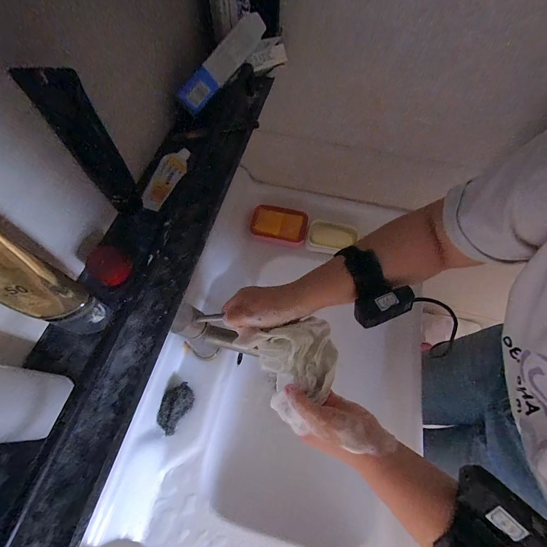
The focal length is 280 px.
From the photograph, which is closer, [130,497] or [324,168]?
[130,497]

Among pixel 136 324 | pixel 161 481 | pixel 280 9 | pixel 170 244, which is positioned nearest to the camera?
pixel 136 324

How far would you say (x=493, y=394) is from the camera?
466 mm

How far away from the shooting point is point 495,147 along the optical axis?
1.660 feet

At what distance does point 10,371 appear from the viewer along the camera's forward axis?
0.17m

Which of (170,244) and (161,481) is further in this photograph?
(161,481)

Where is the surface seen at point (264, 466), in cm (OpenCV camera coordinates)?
(-1.8, 36.8, 52.9)

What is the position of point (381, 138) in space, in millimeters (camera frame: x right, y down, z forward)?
(206, -257, 528)

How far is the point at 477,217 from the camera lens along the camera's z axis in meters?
0.27

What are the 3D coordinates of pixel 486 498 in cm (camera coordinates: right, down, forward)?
(19.0, 20.1, 24.7)

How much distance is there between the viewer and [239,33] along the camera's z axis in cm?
35.1

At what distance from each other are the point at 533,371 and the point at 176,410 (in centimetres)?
47.7

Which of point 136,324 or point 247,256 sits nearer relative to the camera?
point 136,324

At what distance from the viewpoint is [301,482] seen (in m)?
0.53

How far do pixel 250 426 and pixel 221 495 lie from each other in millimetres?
134

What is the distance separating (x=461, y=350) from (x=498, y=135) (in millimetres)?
417

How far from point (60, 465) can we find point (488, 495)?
0.35 m

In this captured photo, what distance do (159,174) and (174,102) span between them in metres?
0.09

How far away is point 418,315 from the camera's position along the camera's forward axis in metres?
1.07

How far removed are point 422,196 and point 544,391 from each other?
19.29 inches

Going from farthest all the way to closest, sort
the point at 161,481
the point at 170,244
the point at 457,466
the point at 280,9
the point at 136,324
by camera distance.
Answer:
the point at 457,466 > the point at 161,481 > the point at 280,9 > the point at 170,244 > the point at 136,324

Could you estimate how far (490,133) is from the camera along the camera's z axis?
483mm

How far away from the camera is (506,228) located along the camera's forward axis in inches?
9.93
